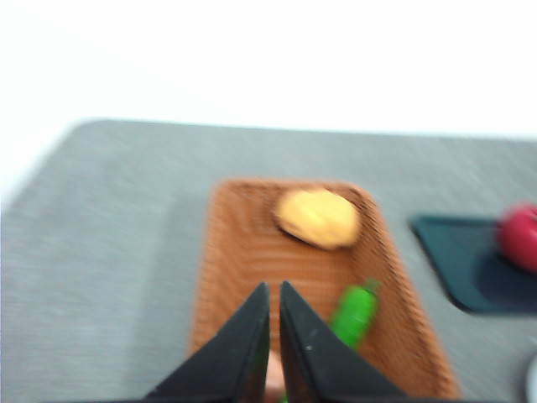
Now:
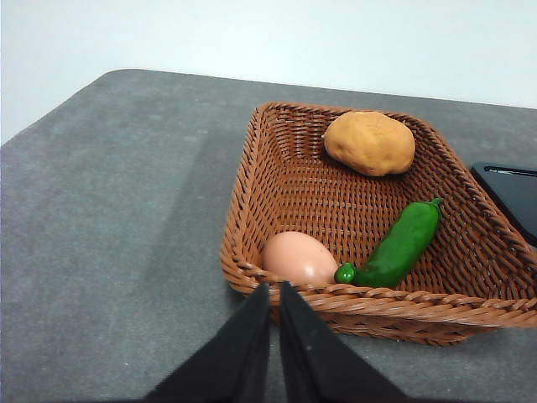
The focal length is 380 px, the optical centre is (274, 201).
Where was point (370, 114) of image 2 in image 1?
[316, 196]
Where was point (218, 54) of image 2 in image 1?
[181, 103]
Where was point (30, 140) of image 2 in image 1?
[6, 228]
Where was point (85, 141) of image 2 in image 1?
[58, 224]
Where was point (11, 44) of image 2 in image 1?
out of view
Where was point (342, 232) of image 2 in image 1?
hidden
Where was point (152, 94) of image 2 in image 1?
[118, 153]
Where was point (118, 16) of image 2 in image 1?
[79, 74]
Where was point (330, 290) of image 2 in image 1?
out of view
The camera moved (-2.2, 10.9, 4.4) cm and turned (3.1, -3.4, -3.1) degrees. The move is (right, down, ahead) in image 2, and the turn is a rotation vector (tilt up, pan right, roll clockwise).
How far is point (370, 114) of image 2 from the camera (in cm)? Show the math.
Same point in image 1: (316, 196)
Lens distortion: small
Without the rotation = (316, 196) rotated by (-3.1, 3.4, 3.1) degrees = (339, 220)
Parallax in y = 220 − 114 = 106 px
Pixels from centre = 220 − 201 = 19 px
Depth = (focal length × move down − pixels from centre × move ahead) ÷ parallax = (380 × 10.9 − 19 × 4.4) ÷ 106 = (4142 − 83.6) ÷ 106 = 4058.4 ÷ 106 = 38.3 cm
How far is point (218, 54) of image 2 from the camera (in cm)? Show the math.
Same point in image 1: (181, 103)
Lens distortion: small
Without the rotation = (181, 103) rotated by (-3.1, 3.4, 3.1) degrees = (210, 122)
Parallax in y = 122 − 54 = 68 px
Pixels from centre = 122 − 201 = -79 px
Depth = (focal length × move down − pixels from centre × move ahead) ÷ parallax = (380 × 10.9 − (-79) × 4.4) ÷ 68 = (4142 − (-347.6)) ÷ 68 = 4489.6 ÷ 68 = 66.0 cm
